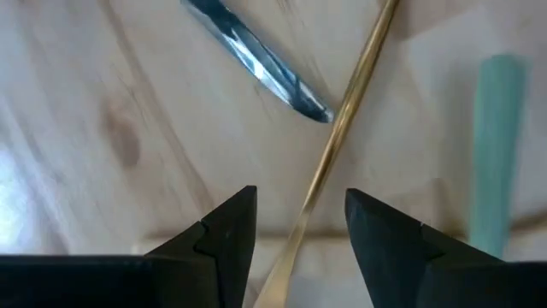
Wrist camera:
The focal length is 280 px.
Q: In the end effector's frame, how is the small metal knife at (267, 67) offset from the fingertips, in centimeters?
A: Left by 1.5 centimeters / up by 5.0 centimeters / forward by 5.4 centimeters.
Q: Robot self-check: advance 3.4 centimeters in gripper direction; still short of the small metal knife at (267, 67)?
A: Yes.
